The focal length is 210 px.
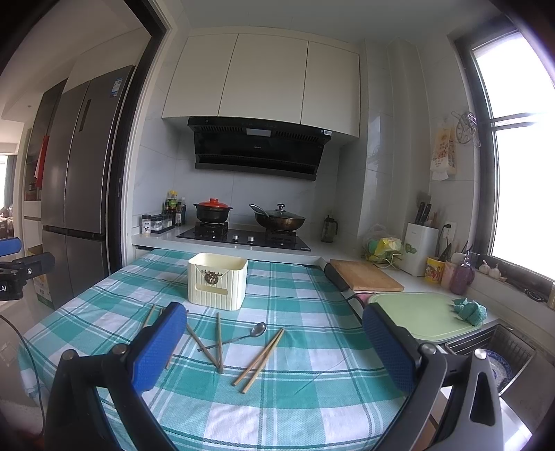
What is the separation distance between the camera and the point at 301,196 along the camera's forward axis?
1.572 m

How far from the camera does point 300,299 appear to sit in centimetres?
69.3

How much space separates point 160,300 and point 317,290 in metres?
0.551

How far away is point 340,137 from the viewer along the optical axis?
1.224 meters

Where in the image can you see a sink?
(500, 353)

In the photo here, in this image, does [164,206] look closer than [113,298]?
No

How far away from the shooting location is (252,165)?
4.648 ft

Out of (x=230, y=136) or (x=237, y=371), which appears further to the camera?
(x=230, y=136)

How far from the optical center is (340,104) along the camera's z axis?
1102 millimetres

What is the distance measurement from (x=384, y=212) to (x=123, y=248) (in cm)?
147.0

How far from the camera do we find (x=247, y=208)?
61.75 inches

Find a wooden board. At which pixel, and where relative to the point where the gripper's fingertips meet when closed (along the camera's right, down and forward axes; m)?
[364,275], offset (0.345, 0.099, 0.622)

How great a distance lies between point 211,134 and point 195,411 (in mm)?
1428

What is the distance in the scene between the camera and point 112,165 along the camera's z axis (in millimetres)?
837

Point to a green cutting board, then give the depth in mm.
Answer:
[421,317], 449 mm

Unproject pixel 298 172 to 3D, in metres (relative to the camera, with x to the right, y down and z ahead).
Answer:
(0.177, -0.478, 1.455)

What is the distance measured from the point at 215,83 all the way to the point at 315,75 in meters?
0.635

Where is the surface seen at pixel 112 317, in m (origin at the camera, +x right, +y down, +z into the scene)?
(-0.411, 0.197, 0.402)

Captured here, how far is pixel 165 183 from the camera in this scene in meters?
1.358

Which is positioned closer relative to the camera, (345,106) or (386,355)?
(386,355)
